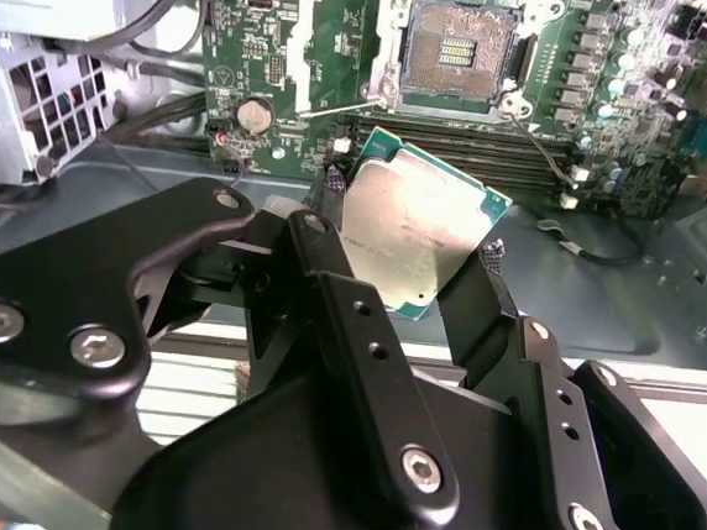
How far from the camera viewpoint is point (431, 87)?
0.279 metres

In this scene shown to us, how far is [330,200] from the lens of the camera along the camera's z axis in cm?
13.5

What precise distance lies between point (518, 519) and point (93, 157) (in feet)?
1.064

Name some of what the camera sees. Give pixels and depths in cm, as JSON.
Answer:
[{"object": "green board", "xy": [258, 35], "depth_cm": 27.0}, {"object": "cpu", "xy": [425, 214], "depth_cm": 14.3}]

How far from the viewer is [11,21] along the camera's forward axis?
0.643ft

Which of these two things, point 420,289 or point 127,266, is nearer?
point 127,266

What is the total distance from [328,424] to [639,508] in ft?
0.220

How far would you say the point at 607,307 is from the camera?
256mm

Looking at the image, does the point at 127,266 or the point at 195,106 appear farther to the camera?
the point at 195,106

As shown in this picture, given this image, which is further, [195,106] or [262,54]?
[195,106]

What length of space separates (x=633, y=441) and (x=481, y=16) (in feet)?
0.756

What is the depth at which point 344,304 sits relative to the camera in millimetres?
88

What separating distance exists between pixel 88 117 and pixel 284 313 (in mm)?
242

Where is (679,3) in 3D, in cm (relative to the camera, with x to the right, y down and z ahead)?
(17.3, -13.9, 24.9)

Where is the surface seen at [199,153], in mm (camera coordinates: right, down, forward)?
(-103, -75, 329)

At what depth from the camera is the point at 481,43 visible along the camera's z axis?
263mm

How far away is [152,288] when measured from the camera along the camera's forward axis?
0.088 metres

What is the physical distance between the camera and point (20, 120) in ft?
0.743
